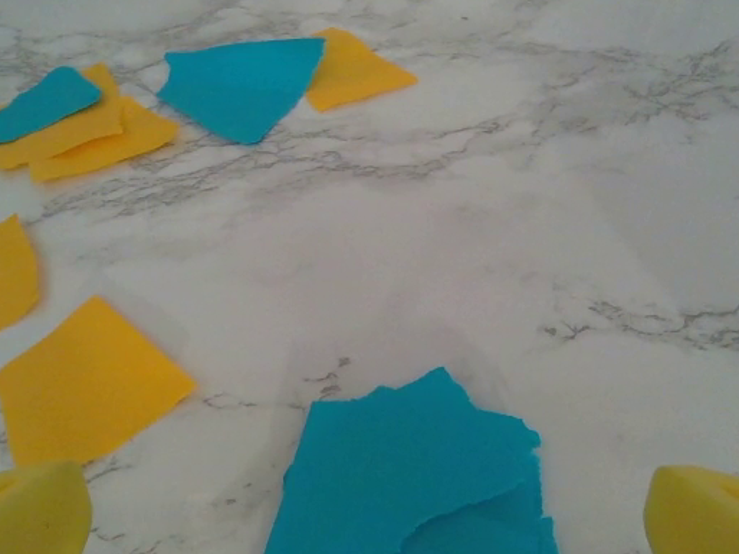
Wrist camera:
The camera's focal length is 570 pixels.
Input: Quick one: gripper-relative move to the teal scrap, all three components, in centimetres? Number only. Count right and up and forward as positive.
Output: 0.9, -4.1, 4.0
